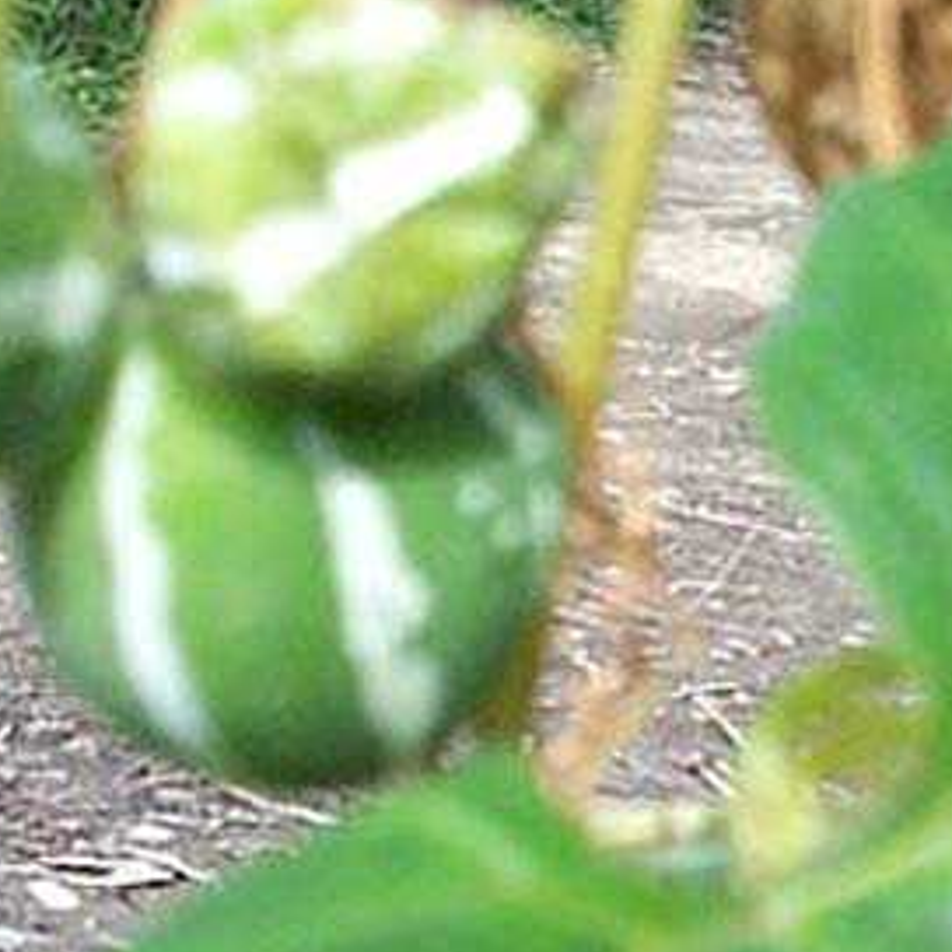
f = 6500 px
1. Estimate how far from the lens the green striped gourd at [295, 565] is. (Unit: mm) Number only.
249
2. What's the depth to the cluster of fruit? (Unit: mm) Number only.
245
3. To pick up the green striped gourd at [295, 565], how wide is it across? (Unit: mm) Number only.
20
